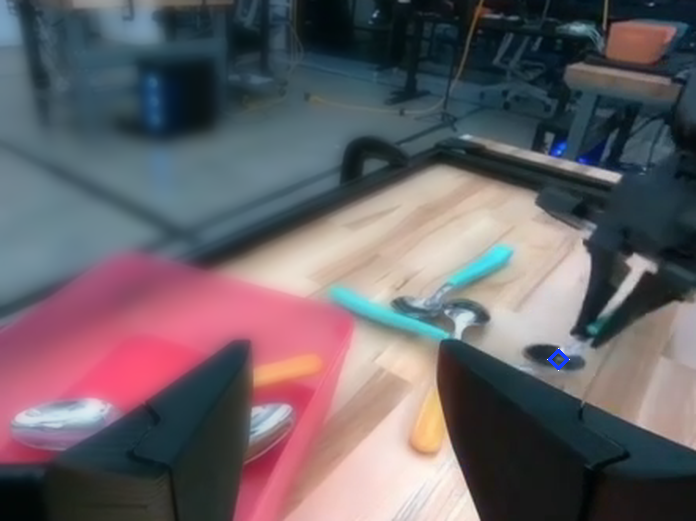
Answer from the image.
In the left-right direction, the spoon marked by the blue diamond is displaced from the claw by 18.6 cm right.
